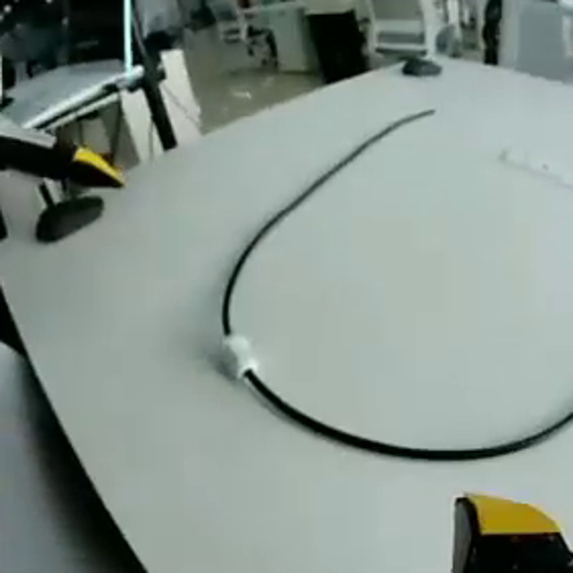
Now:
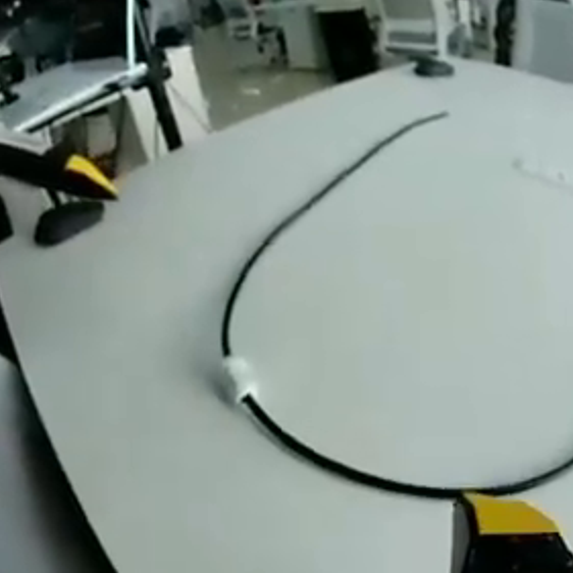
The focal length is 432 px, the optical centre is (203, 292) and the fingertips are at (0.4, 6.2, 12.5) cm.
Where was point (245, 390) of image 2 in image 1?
[246, 365]
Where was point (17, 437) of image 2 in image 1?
[27, 427]
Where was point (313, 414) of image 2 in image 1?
[309, 387]
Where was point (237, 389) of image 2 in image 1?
[239, 365]
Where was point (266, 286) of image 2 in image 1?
[262, 274]
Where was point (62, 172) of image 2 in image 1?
[69, 163]
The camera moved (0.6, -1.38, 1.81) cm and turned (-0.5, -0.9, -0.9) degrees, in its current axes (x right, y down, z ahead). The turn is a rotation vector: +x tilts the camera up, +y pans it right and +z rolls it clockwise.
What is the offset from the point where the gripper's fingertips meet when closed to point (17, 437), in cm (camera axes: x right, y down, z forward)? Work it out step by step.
In image 1: (27, 427)
Lens distortion: too large to triangulate
Depth by eye ≈ 30.7 cm
Right of the camera ≈ -14.8 cm
Down from the camera ≈ 11.5 cm
From the fingertips = (right, down, depth) - fingertips = (-14.8, 11.5, 30.7) - (0.4, 6.2, 12.5) = (-15.2, 5.3, 18.2) cm
Would the fingertips close on that exact spot? no
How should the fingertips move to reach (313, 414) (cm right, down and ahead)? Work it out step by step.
In image 1: (309, 387)
Lens distortion: too large to triangulate
Depth by eye ≈ 25.7 cm
Right of the camera ≈ 6.8 cm
Down from the camera ≈ 7.7 cm
From the fingertips = (right, down, depth) - fingertips = (6.8, 7.7, 25.7) - (0.4, 6.2, 12.5) = (6.4, 1.5, 13.2) cm
Would the fingertips close on that exact spot? no
